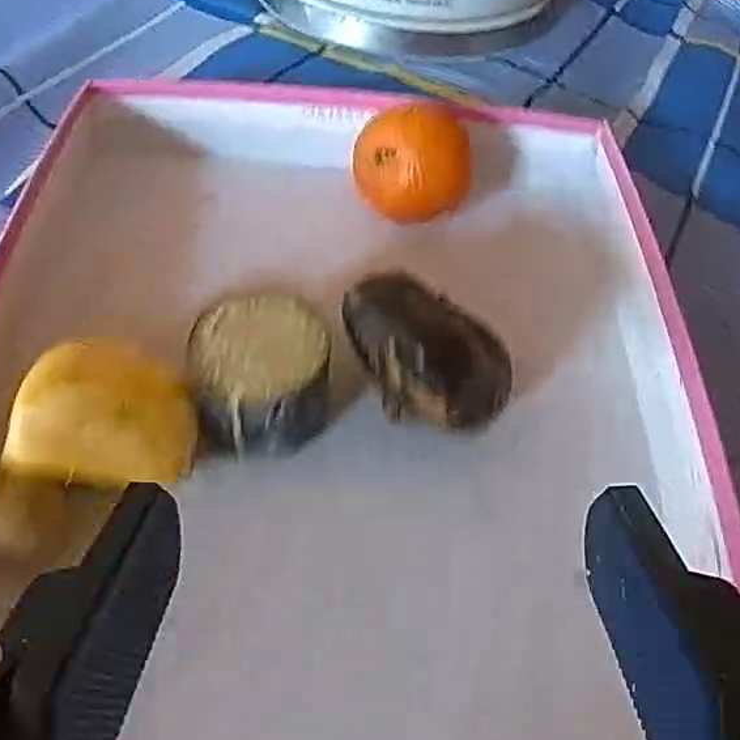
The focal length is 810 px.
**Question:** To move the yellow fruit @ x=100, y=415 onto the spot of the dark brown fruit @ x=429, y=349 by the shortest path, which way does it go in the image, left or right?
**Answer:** right

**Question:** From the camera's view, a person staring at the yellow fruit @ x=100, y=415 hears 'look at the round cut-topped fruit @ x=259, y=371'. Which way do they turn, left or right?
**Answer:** right

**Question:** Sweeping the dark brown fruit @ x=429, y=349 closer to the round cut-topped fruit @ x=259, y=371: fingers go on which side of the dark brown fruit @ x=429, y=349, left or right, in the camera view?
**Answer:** right

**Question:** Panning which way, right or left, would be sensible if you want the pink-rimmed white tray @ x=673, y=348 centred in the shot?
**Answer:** right

